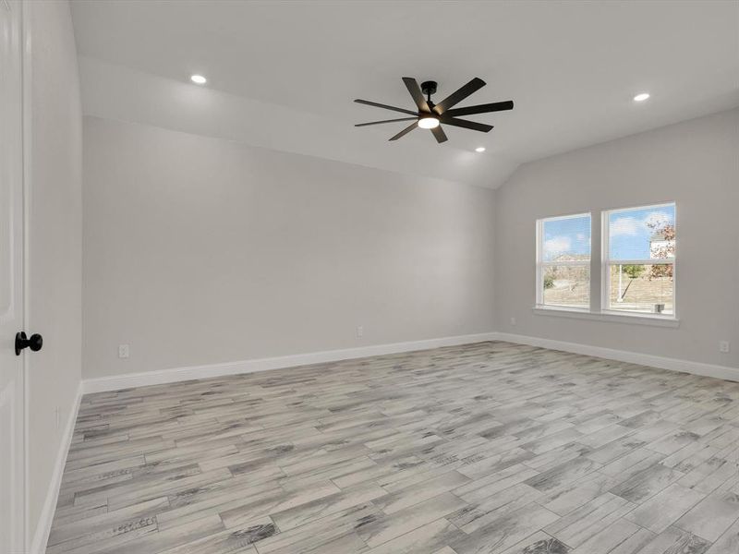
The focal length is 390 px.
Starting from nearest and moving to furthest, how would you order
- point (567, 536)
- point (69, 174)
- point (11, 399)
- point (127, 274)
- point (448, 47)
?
1. point (11, 399)
2. point (567, 536)
3. point (69, 174)
4. point (448, 47)
5. point (127, 274)

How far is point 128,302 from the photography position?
13.2ft

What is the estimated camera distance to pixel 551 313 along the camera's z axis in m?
6.19

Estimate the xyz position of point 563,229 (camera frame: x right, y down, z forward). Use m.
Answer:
(3.10, -0.76, 6.19)

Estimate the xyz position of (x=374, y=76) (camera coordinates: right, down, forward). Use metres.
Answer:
(0.05, -1.89, 3.65)

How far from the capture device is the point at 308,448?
2.63 m

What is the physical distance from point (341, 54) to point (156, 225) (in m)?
2.61

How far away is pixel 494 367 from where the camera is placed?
492 centimetres

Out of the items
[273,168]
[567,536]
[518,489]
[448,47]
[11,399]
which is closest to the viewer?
[11,399]

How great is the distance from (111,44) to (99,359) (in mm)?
2875

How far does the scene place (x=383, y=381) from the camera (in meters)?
4.27

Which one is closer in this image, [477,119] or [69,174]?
[69,174]

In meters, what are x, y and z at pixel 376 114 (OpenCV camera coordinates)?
(0.08, -1.88, 4.48)

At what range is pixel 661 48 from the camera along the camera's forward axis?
10.6ft

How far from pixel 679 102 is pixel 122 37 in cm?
547

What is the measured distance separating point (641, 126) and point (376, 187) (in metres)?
3.52

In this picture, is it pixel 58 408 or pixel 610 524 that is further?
pixel 58 408

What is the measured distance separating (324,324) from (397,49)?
3.33 m

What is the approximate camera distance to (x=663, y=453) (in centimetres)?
257

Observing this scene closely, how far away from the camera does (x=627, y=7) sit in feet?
9.07

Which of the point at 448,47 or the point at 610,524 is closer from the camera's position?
the point at 610,524

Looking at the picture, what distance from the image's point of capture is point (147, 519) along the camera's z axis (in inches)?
73.7

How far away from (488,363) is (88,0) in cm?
527
